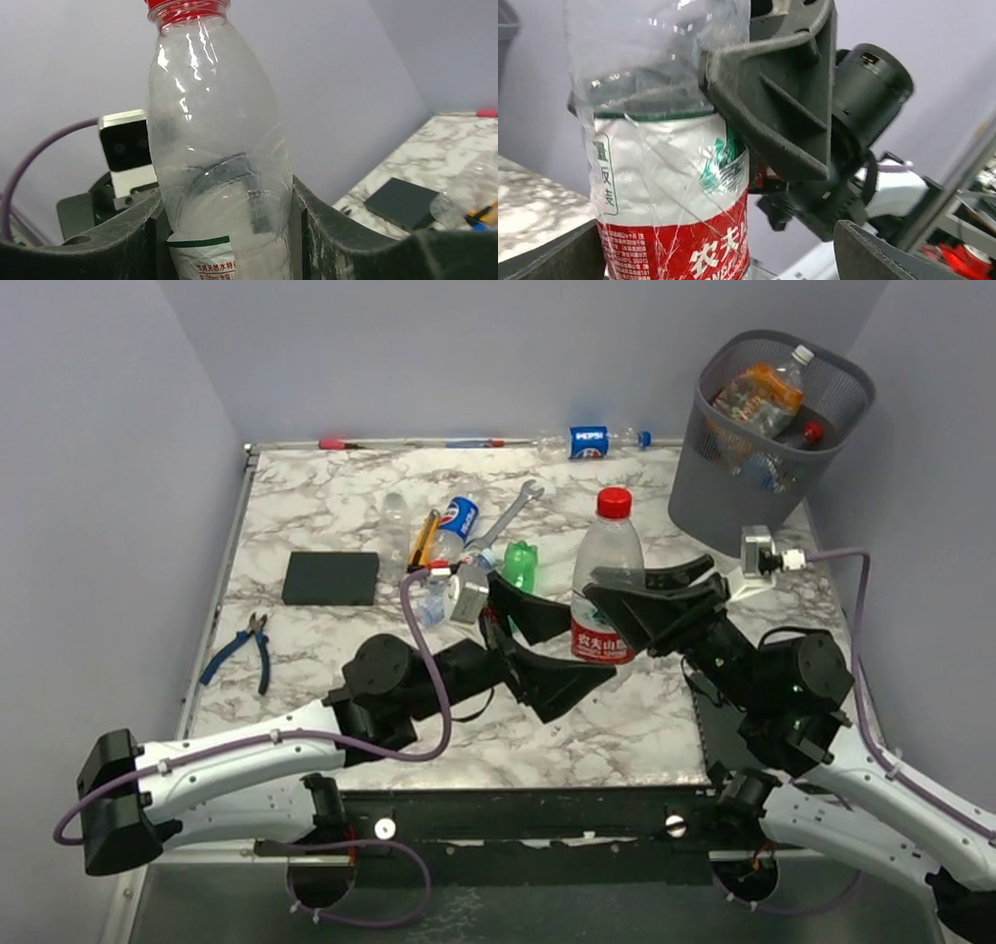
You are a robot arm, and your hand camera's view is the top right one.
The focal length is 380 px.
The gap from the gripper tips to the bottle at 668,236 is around 4 centimetres.
